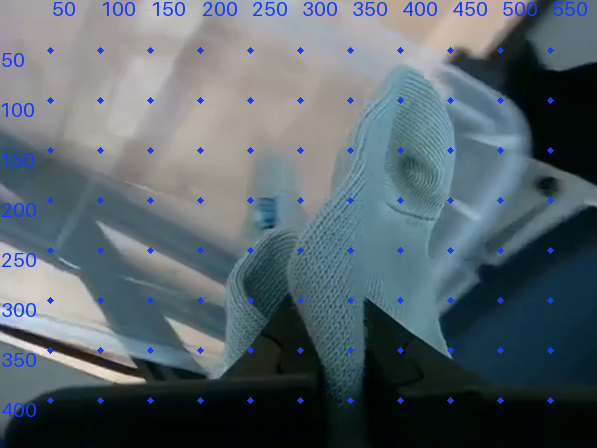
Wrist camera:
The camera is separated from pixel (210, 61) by 29.9 cm.
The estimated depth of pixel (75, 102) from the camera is 30.2 cm.
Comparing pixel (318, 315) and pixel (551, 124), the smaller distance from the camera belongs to pixel (318, 315).
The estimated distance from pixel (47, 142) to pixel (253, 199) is 17.0 cm.
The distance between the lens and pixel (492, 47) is 32.0 cm.
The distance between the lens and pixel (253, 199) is 35.0 cm.
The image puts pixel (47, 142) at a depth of 31.3 cm.
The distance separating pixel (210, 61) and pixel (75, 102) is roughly 10.8 cm.
